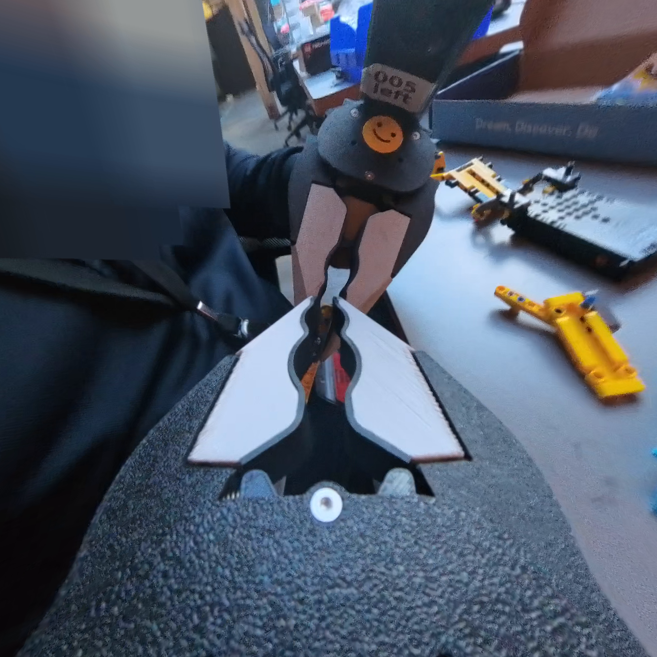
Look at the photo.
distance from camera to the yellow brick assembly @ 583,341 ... 18.6 cm.
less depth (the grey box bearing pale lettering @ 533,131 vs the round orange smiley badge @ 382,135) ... The round orange smiley badge.
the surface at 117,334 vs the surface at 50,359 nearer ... The surface at 50,359.
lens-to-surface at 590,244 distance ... 22.1 cm.
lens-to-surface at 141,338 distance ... 18.1 cm.
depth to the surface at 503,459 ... 6.4 cm.
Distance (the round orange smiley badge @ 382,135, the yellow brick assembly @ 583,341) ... 19.0 cm.
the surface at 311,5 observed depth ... 305.2 cm.
